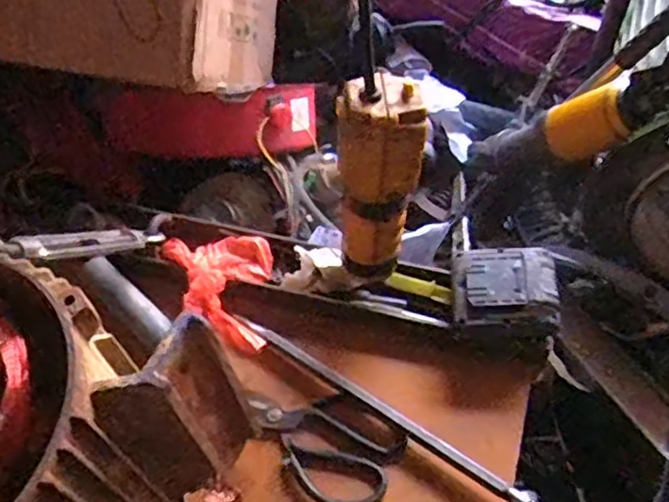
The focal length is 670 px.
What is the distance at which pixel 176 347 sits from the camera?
1.384 ft

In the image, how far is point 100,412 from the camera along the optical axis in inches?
16.60

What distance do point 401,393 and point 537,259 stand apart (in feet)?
0.574

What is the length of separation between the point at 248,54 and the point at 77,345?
21.44 inches

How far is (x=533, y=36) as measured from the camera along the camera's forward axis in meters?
0.953

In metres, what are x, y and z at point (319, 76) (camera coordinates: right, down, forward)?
(-0.023, -0.270, 1.043)

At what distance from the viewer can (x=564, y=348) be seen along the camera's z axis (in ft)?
2.344

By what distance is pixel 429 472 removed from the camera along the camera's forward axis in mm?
565

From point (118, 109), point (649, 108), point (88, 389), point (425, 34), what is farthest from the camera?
point (425, 34)

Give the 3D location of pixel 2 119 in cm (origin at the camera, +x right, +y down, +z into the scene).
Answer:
(-38.3, -15.2, 80.0)

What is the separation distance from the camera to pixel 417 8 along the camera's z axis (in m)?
0.982

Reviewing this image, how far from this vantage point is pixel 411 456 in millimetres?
572

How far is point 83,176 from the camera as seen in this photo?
80.1cm

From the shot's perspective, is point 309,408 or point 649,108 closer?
point 309,408

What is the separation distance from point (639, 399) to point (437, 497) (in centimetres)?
25.5

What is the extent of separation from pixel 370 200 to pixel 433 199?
42.7 cm

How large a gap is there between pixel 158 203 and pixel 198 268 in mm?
172

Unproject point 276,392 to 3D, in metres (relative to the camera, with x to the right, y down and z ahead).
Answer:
(-0.053, 0.130, 0.624)

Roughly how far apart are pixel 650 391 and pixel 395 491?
0.295 metres

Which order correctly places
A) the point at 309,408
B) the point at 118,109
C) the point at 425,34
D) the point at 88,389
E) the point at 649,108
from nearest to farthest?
the point at 88,389, the point at 309,408, the point at 649,108, the point at 118,109, the point at 425,34

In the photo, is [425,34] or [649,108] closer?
[649,108]

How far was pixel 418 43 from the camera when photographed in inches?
39.81

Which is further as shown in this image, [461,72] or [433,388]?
[461,72]
